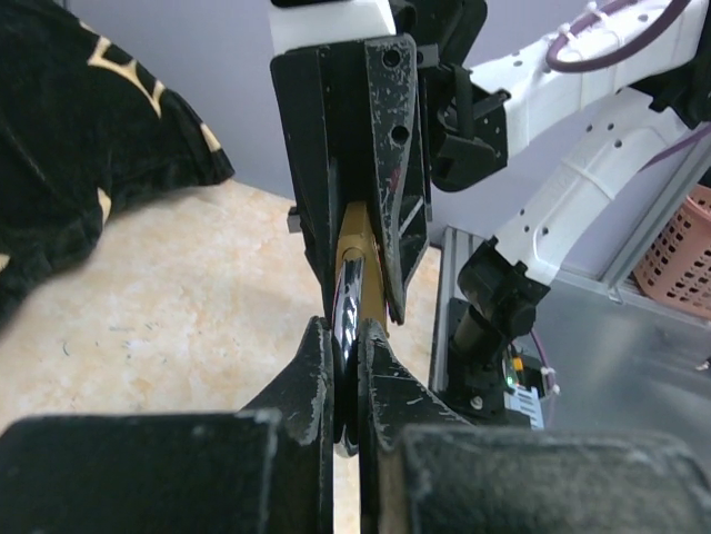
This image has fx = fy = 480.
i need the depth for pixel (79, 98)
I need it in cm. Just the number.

52.7

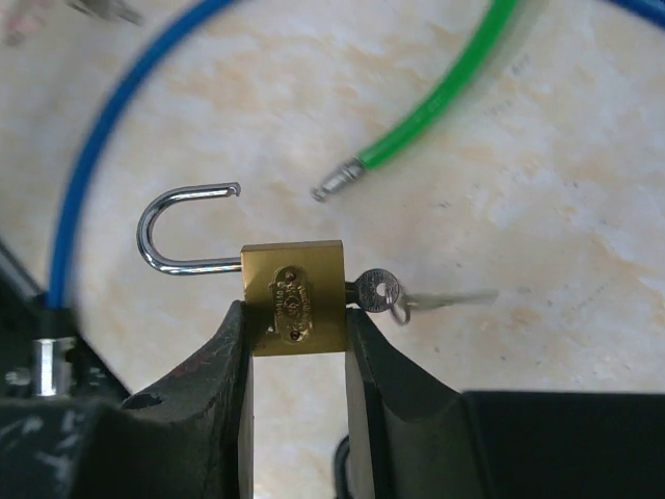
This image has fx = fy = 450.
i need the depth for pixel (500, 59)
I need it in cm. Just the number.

23.7

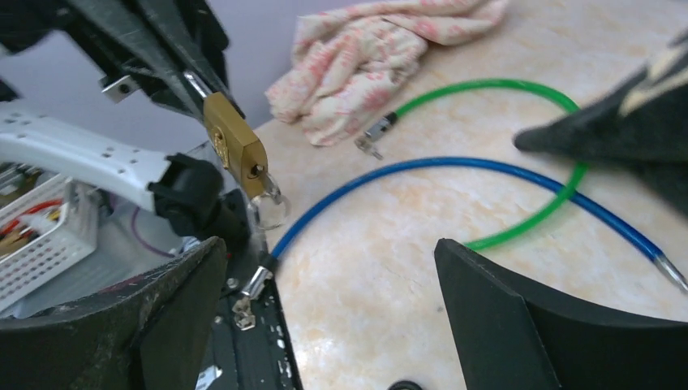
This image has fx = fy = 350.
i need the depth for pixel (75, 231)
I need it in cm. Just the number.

61.4

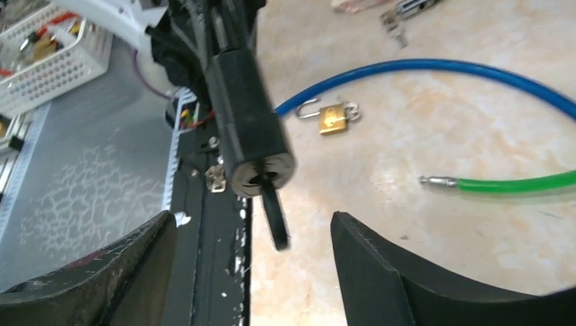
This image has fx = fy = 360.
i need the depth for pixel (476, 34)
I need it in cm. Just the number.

43.1

